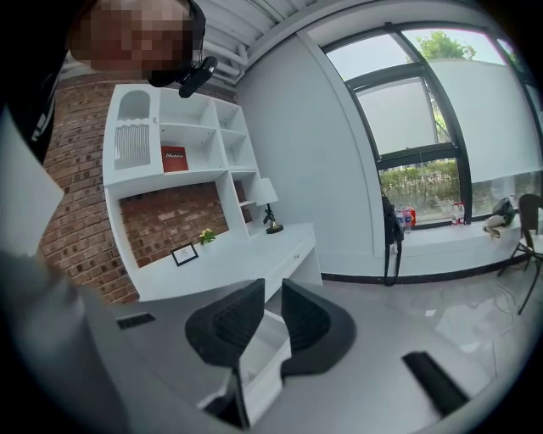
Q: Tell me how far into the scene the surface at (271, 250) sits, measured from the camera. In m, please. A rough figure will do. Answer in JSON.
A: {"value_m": 0.63}
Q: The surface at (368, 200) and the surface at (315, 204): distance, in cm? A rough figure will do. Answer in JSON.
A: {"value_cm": 46}
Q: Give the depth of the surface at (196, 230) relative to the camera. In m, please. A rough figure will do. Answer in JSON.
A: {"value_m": 0.91}
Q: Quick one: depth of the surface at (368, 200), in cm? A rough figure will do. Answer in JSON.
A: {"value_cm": 88}
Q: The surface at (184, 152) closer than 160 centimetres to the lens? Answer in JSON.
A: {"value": true}
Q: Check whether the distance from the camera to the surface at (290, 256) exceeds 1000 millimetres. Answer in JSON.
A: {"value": false}
